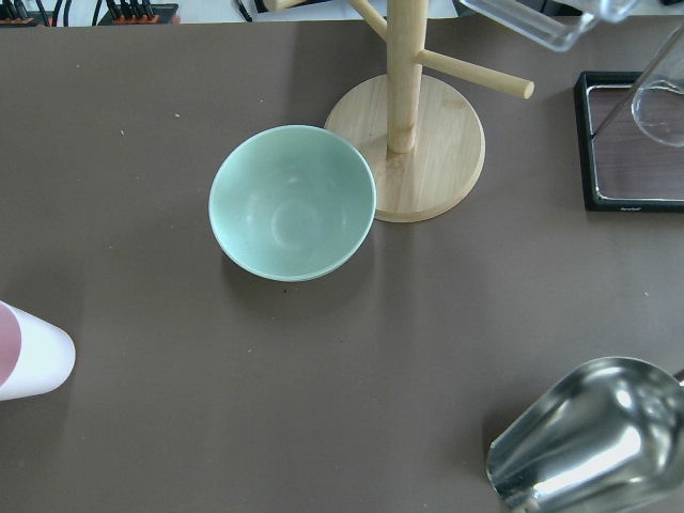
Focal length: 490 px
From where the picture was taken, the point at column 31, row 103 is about 506 mm away.
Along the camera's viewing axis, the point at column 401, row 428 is 392 mm out.
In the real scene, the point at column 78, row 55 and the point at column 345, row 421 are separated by 461 mm, point to point.
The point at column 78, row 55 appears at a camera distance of 519 mm.
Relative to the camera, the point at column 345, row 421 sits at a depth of 396 mm.
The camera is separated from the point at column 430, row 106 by 459 mm.
